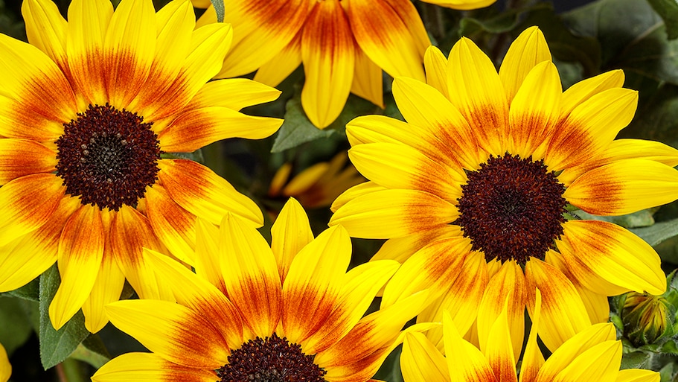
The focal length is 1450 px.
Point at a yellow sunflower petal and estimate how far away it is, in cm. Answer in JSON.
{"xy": [394, 214], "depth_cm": 57.4}
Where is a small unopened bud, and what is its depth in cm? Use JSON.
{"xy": [644, 318], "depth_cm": 57.3}
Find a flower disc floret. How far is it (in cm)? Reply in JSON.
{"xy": [511, 209], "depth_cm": 58.9}
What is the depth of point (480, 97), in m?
0.577
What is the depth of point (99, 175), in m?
0.583
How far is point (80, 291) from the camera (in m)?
0.571
